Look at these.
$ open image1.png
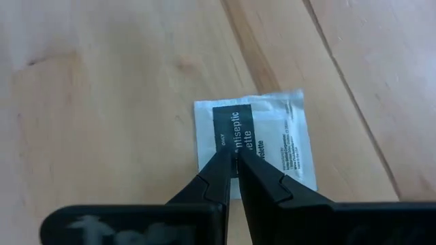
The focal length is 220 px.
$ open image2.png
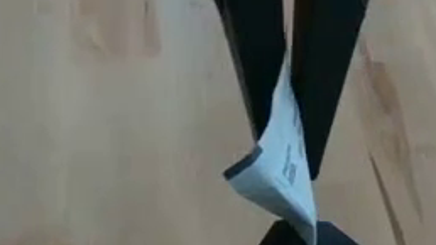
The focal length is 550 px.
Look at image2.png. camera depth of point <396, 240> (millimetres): 223
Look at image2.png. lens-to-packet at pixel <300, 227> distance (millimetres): 95
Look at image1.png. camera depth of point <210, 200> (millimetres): 59
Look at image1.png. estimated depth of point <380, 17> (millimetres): 117
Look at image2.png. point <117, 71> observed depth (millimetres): 270
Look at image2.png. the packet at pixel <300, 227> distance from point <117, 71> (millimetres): 190
